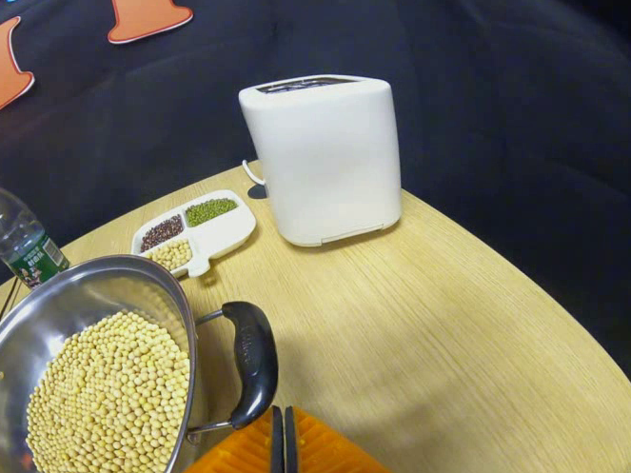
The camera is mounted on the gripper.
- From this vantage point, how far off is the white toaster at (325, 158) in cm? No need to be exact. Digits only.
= 24
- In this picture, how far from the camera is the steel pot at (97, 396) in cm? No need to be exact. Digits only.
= 17
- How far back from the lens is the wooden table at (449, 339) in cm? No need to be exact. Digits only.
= 19
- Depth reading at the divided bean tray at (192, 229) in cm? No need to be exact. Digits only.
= 35
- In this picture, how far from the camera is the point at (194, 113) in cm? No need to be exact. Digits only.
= 52
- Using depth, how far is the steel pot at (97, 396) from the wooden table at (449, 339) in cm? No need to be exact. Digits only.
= 28
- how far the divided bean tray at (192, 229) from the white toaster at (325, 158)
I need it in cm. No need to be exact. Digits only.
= 20
